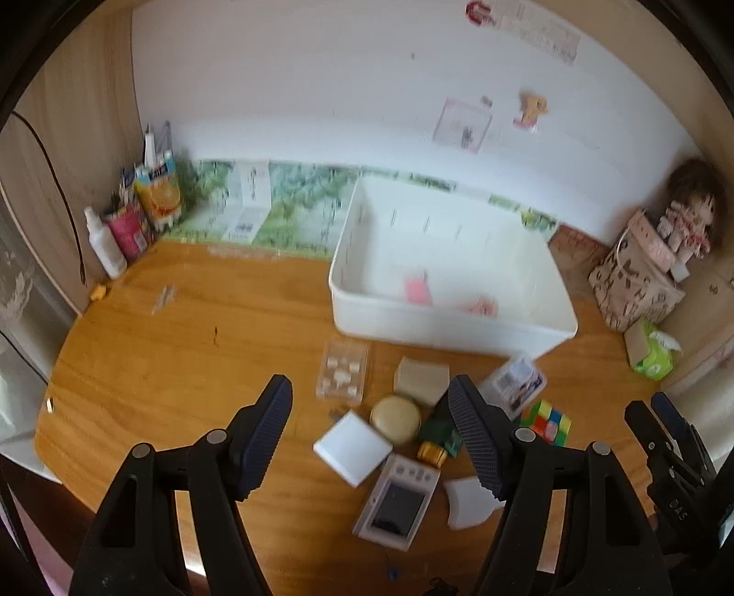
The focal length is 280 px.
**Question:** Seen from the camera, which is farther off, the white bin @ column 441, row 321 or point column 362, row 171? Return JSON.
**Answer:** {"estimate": "point column 362, row 171"}

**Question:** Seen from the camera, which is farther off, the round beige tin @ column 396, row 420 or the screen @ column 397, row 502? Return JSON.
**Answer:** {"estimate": "round beige tin"}

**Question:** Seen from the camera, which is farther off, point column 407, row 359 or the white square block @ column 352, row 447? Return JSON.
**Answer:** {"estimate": "point column 407, row 359"}

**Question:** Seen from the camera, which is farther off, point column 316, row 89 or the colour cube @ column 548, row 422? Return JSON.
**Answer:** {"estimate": "point column 316, row 89"}

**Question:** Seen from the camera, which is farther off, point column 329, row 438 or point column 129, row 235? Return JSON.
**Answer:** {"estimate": "point column 129, row 235"}

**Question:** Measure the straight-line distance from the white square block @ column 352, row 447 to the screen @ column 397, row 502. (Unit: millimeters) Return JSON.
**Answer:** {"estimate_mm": 67}

